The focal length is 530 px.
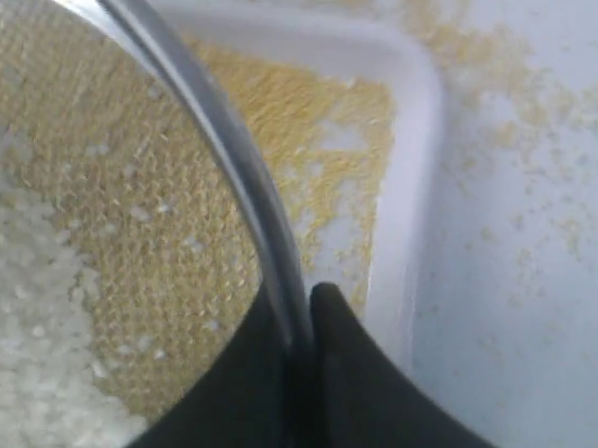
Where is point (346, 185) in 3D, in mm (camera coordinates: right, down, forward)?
(18, -15, 205)

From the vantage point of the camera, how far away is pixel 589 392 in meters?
0.208

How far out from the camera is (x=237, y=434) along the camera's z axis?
0.070 meters

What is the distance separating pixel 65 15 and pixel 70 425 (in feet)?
0.330

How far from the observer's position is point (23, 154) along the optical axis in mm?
130

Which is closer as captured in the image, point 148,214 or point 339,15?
point 148,214

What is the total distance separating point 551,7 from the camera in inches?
7.75

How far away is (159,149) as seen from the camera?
128 mm

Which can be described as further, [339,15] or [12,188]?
[339,15]

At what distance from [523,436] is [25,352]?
180mm

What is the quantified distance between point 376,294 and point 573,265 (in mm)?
75

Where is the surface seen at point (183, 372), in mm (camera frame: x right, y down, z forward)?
(-29, 37, 135)

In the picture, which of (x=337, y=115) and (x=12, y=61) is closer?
(x=12, y=61)

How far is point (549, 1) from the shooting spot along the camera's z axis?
0.645 ft

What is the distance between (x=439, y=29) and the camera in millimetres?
200

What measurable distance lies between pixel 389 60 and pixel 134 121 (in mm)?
109

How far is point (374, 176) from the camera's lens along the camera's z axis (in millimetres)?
203

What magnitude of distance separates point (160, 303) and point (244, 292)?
2.1cm

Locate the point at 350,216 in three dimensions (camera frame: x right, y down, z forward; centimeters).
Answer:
(2.0, -0.3, 20.6)

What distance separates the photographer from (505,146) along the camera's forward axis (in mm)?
203

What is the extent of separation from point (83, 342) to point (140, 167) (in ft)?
0.152
